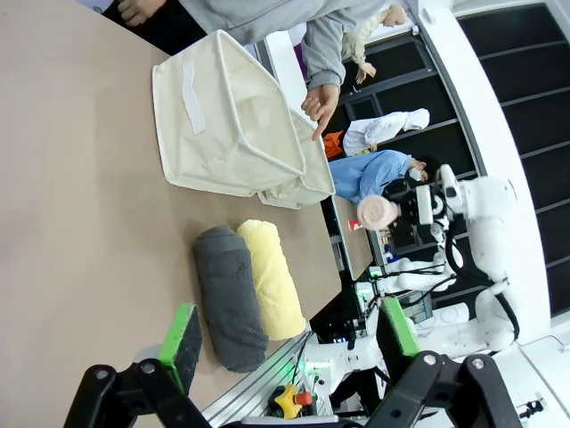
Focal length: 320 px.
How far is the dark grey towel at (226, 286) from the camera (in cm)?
45.2
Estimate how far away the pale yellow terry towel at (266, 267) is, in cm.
57.0
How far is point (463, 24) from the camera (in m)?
3.37
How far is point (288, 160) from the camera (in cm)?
68.0
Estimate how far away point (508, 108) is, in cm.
324.9
